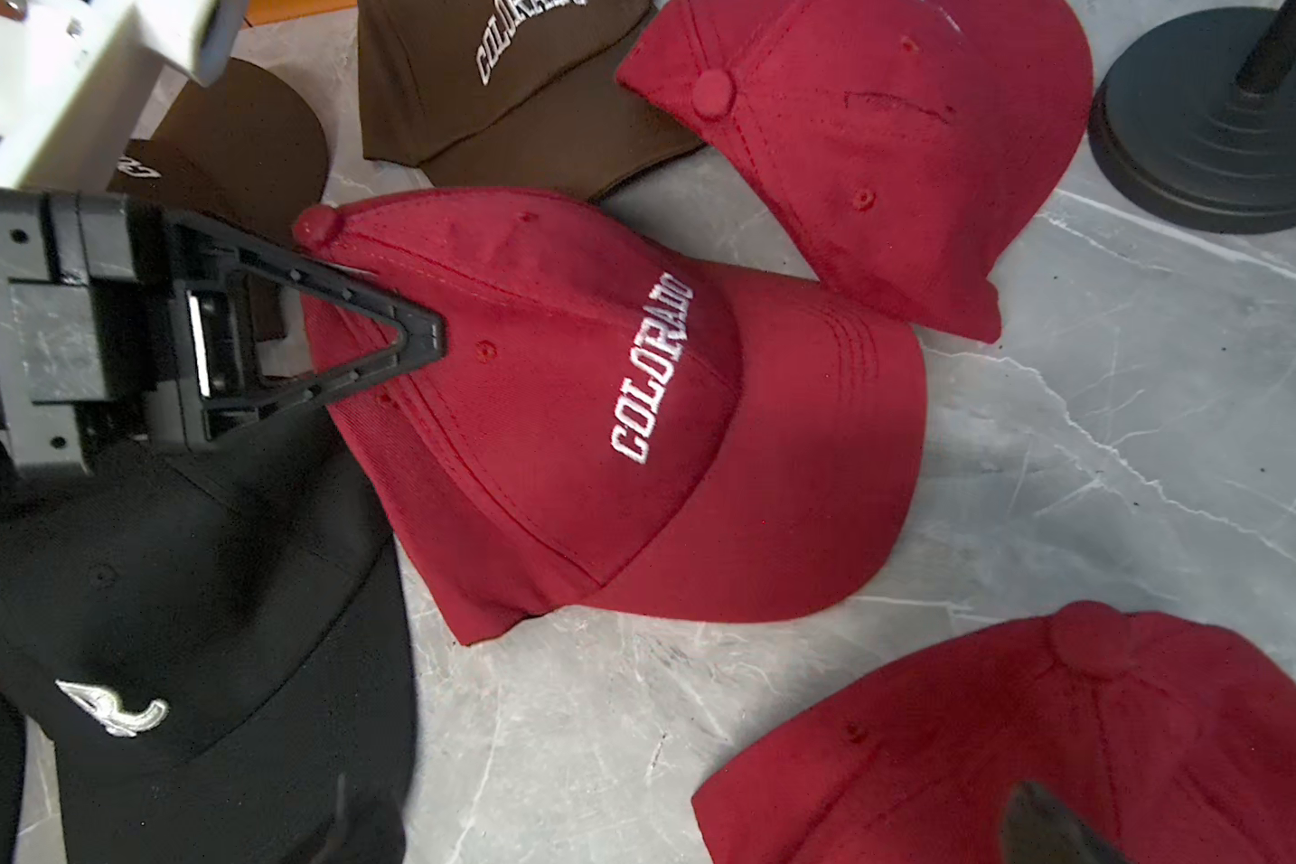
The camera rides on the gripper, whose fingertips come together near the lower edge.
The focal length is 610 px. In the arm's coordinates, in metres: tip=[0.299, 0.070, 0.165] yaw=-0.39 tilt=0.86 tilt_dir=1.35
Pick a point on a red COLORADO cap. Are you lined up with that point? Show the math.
Red COLORADO cap: pixel (1137, 710)
Spot straight below the gripper: (767, 772)
Error right in the image ≈ 0.083 m
Error up in the image ≈ 0.016 m
Image right, in the arm's axes = (cos(yaw), sin(yaw)) = (cos(-0.39), sin(-0.39)) = (0.925, -0.380)
Image up, in the arm's axes = (-sin(yaw), cos(yaw)) = (0.380, 0.925)
Move = error right · image right + error up · image up = 0.083 · (0.925, -0.380) + 0.016 · (0.380, 0.925) = (0.083, -0.017) m
Goal = tip + move = (0.299, 0.070) + (0.083, -0.017) = (0.382, 0.053) m
Length of the move = √(0.083² + (-0.017)²) = 0.085 m
Lined up (within 0.02 m)? 0.085 ≥ 0.02, so no
